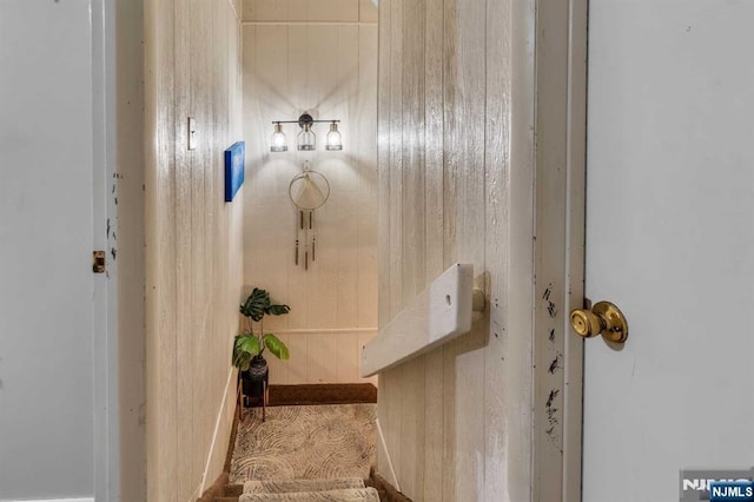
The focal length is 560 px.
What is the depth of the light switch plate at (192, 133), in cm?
185.6
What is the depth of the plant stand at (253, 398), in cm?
384.6
